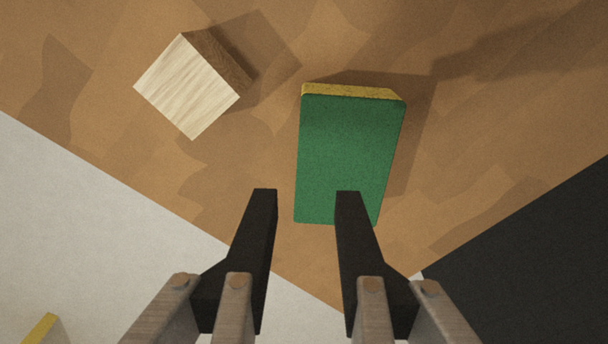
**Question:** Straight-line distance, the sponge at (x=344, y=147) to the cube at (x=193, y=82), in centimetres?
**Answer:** 11.1 centimetres

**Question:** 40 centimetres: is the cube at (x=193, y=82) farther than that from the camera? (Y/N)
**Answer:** N

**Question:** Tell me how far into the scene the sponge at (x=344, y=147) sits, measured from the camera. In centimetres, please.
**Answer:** 20.6 centimetres

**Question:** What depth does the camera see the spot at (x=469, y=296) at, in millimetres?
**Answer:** 589 millimetres

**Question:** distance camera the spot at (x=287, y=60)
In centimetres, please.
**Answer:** 21.5 centimetres

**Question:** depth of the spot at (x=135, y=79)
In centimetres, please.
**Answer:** 22.4 centimetres

